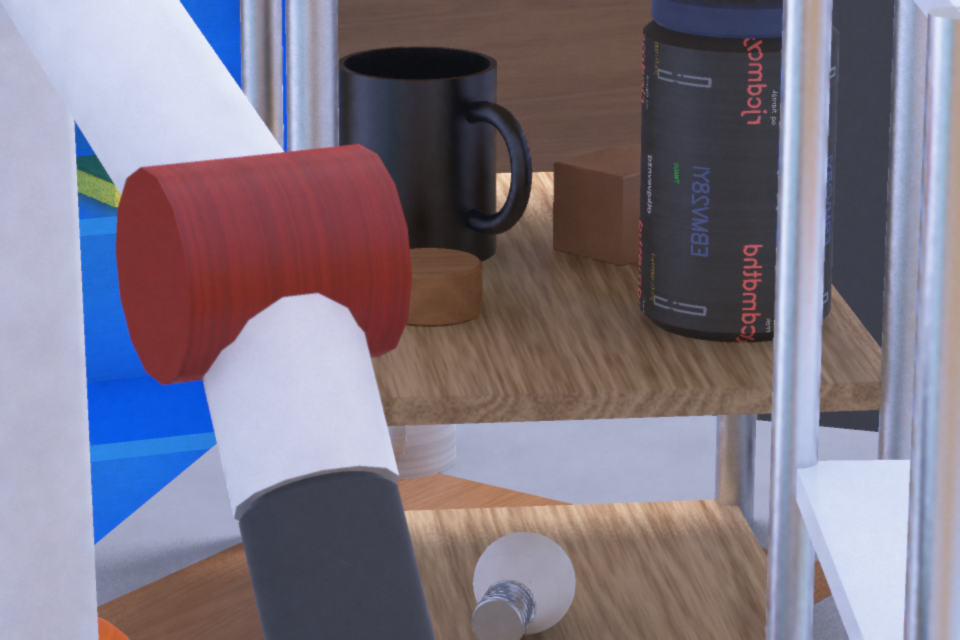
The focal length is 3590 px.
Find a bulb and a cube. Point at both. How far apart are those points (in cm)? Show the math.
Bulb: pixel (521, 587), depth ≈ 168.9 cm
Cube: pixel (598, 205), depth ≈ 168.2 cm
Difference across the image ≈ 18.3 cm
Depth difference = 168.9 - 168.2 = 0.7 cm
Total distance = √(difference across the image² + depth difference²) = √(18.3² + 0.7²) = 18.3 cm
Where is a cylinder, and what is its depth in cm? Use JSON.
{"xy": [444, 287], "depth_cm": 158.0}
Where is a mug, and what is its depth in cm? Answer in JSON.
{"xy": [437, 141], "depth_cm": 165.6}
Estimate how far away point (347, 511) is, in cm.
95.7
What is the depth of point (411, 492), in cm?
196.3
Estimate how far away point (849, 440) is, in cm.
205.2
